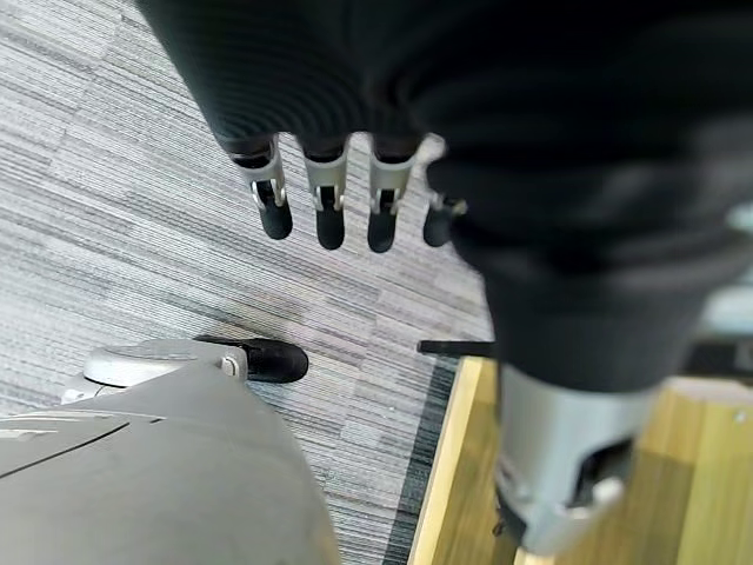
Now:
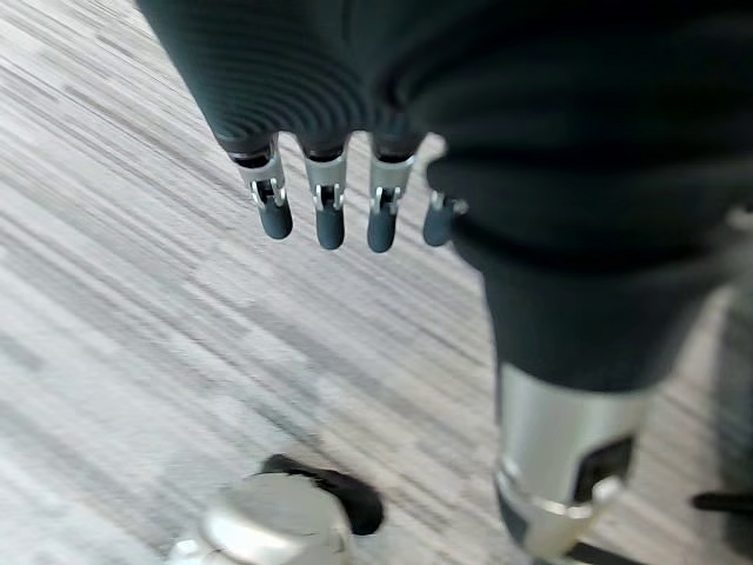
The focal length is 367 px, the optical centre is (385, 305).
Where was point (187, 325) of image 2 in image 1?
[62, 230]
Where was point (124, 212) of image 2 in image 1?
out of view
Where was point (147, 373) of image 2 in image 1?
[36, 286]
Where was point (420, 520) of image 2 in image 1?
[342, 361]
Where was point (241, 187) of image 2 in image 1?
[74, 63]
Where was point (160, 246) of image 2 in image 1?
out of view
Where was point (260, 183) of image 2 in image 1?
on the gripper
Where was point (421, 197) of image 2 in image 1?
hidden
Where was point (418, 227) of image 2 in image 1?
hidden
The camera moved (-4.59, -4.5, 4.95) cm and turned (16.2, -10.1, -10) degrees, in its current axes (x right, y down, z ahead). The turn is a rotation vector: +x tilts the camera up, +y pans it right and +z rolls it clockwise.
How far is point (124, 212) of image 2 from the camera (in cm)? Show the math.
In image 1: out of view, so can't triangulate
Depth by eye ≈ 57.4 cm
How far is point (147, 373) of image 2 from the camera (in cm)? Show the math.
In image 1: (36, 286)
Lens distortion: small
Corrected for the turn = (36, 286) rotated by (-16.2, 10.1, 10) degrees = (140, 338)
Shift in y = 338 - 373 = -35 px
Pixels from centre = 338 - 305 = 33 px
Depth = (focal length · move down - pixels from centre · move ahead) / shift = (367 · (-4.5) - 33 · 4.95) / (-35) = (-1651.5 - 163.35) / (-35) = -1814.85 / (-35) = 51.9 cm
